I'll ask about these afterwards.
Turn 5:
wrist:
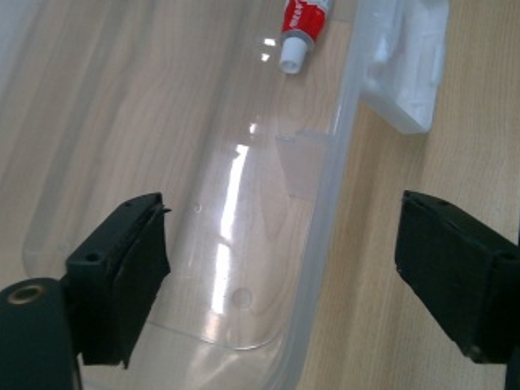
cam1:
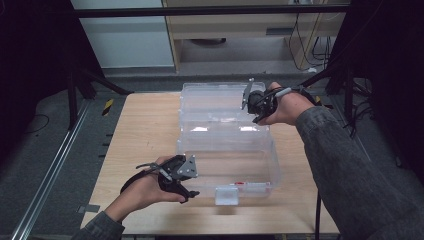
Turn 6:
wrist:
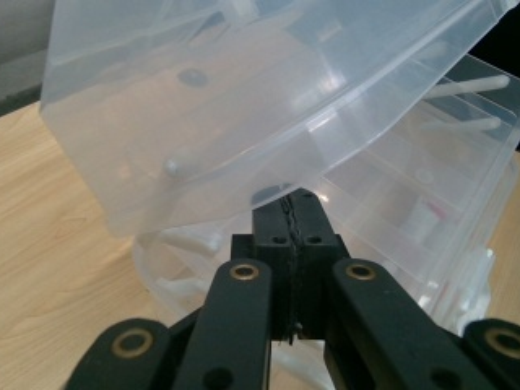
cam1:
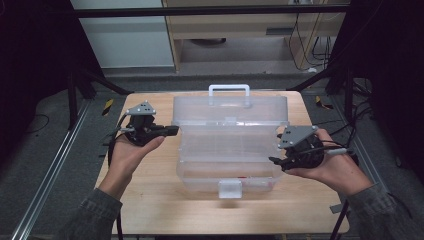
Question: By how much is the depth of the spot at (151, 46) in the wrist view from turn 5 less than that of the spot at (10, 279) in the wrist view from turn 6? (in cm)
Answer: 4.5 centimeters

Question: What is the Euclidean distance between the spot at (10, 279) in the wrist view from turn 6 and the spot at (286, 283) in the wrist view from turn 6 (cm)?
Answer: about 30.8 centimeters

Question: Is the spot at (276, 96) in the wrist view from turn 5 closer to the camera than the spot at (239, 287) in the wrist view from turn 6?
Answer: no

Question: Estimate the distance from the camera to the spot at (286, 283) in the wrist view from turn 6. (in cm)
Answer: about 8.2 centimeters

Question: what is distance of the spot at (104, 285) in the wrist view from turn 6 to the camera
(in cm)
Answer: about 30.3 centimeters

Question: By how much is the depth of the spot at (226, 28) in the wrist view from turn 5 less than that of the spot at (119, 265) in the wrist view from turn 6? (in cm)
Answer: 7.4 centimeters

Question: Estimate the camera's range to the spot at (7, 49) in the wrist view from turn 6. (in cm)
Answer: about 133.9 centimeters

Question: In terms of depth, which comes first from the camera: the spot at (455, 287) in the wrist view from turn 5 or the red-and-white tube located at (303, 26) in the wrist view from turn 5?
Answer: the spot at (455, 287) in the wrist view from turn 5

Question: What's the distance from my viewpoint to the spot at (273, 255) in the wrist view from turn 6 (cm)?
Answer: about 8.2 centimeters

